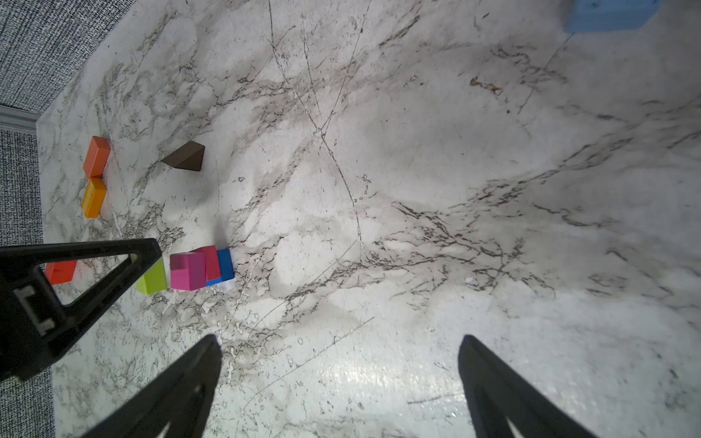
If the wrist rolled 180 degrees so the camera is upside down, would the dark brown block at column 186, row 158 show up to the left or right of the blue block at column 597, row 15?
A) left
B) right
B)

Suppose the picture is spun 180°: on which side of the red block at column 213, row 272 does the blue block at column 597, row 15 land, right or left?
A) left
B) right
A)

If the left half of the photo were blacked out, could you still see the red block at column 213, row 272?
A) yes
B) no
B)

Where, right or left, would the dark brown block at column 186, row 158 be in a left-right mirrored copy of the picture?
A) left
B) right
B)

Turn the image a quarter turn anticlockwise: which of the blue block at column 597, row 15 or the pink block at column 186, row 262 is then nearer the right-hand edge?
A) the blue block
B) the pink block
B)

